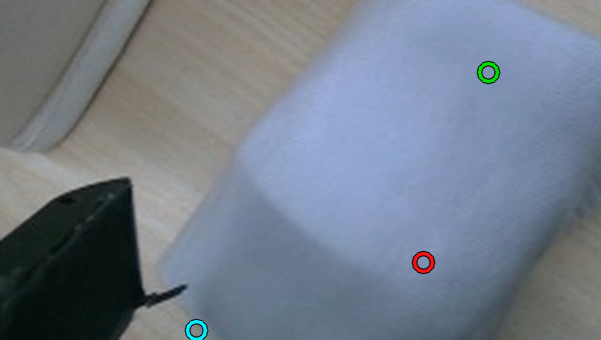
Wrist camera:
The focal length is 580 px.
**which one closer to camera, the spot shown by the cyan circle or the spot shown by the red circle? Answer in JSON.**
{"result": "spot shown by the red circle"}

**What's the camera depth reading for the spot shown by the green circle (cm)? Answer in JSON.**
{"result_cm": 11.4}

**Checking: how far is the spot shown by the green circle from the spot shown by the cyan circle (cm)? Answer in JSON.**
{"result_cm": 10.2}

